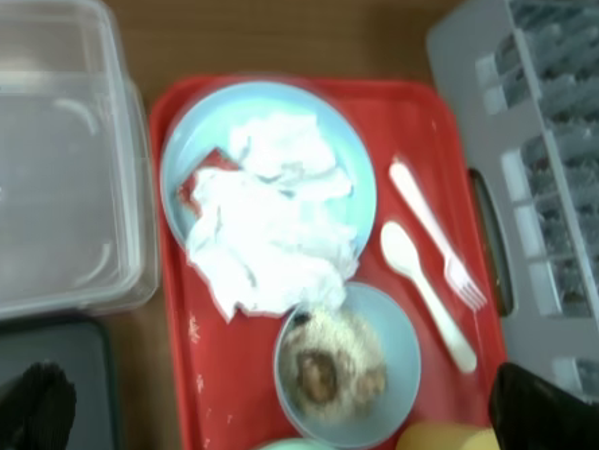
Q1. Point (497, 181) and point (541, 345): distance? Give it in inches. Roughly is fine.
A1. Approx. 6 in.

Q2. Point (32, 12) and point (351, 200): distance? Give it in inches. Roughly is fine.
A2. Approx. 11 in.

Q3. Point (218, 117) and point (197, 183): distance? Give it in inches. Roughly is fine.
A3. Approx. 3 in.

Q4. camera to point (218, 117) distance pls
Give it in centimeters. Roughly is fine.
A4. Approx. 38 cm.

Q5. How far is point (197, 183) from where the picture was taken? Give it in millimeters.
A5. Approx. 348 mm.

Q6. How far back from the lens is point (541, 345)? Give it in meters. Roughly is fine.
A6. Approx. 0.40 m.

